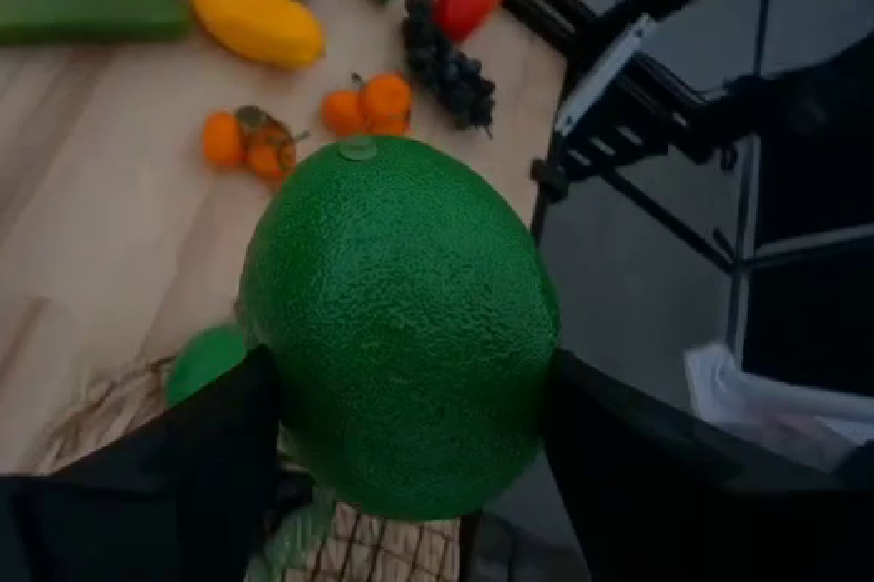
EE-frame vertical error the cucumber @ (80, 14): up 110 millimetres
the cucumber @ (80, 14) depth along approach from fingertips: 338 millimetres
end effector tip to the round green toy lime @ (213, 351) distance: 286 millimetres
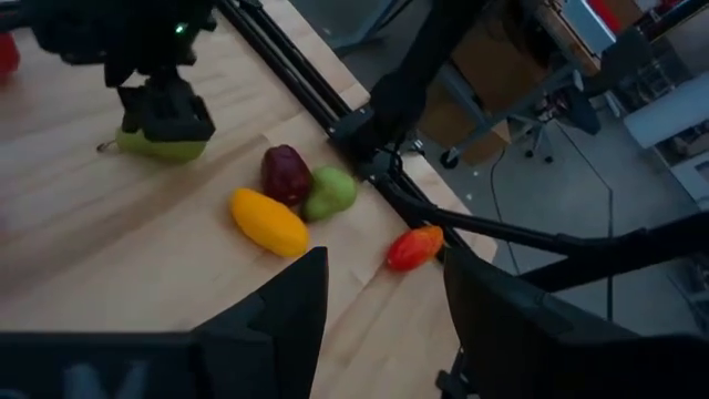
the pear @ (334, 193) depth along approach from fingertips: 387 millimetres
